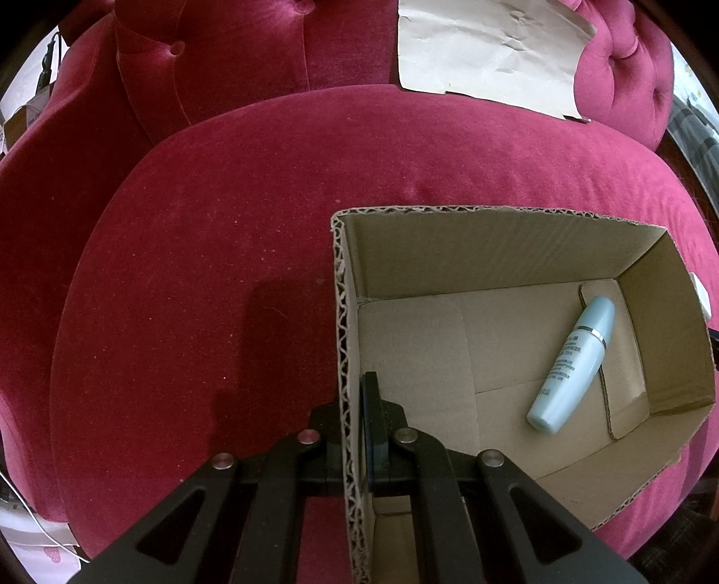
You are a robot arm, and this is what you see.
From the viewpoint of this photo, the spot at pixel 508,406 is 12 centimeters away.
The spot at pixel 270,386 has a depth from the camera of 13 centimeters.
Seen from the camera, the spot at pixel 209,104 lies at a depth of 28 centimeters.
